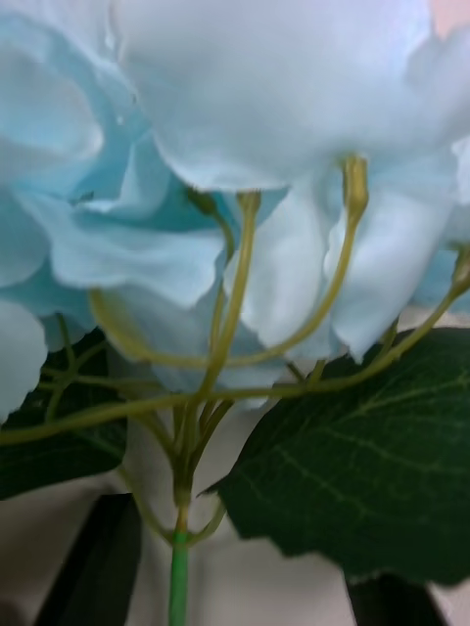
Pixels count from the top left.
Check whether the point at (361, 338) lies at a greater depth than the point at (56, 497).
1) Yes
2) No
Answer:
2) No
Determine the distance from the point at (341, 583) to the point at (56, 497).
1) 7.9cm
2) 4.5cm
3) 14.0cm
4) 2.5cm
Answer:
1) 7.9cm
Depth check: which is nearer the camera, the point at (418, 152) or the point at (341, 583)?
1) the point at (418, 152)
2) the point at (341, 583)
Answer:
1) the point at (418, 152)
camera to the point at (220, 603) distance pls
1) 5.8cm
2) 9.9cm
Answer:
2) 9.9cm
